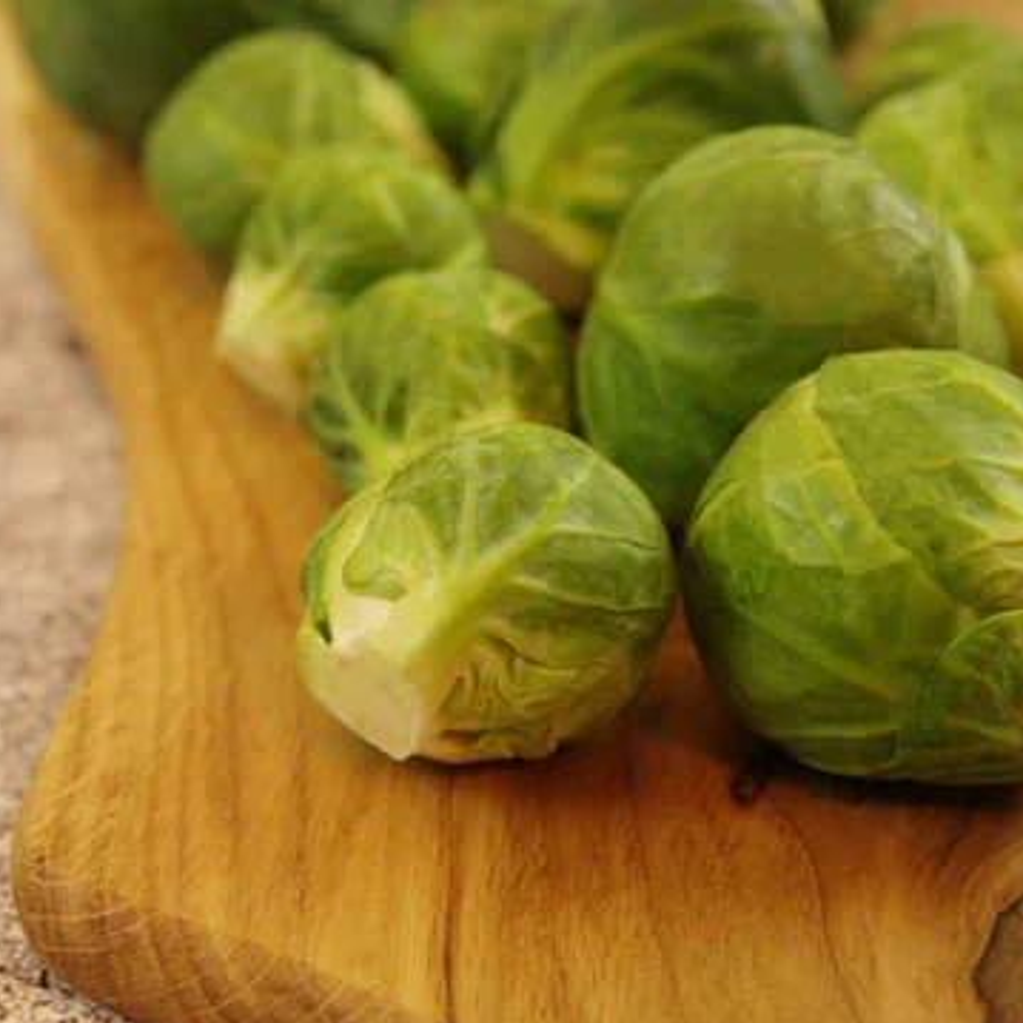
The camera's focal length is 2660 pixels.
The span of the brussels sprout at pixel (759, 297) along its longest direction is 0.039 m.
Looking through the camera, the brussels sprout at pixel (759, 297) is about 0.261 m away.
The green brussels sprout at pixel (921, 574) has a depth from the camera of 0.241 m.
